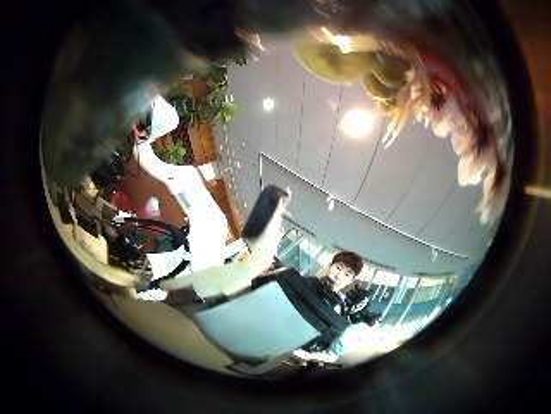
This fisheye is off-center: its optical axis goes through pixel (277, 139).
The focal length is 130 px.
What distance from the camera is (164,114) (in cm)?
21.6

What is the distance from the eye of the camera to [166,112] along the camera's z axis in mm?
219

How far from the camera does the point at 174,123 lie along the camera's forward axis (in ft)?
0.805

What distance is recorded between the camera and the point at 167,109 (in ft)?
0.730
